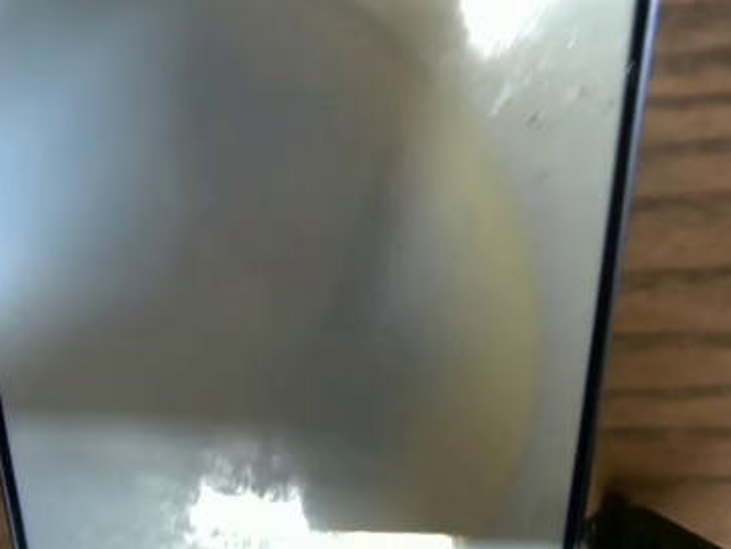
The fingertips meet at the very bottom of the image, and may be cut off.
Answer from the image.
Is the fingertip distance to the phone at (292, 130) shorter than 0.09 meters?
Yes.
